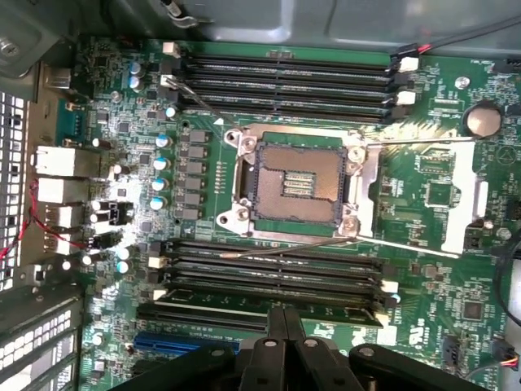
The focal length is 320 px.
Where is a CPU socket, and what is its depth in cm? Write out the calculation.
Position in the image: (294, 183)
Edge pixels: (255, 180), (343, 187)
Size in the image = sqrt((343 - 255)**2 + (187 - 180)**2) = 88 px
Actual size ~ 5.8 cm
Distance = focal length * actual size / size in the image = 320 * 5.8 / 88 = 21.1 cm
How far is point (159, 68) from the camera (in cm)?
21.6
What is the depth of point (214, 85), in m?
0.214
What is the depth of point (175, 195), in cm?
22.0
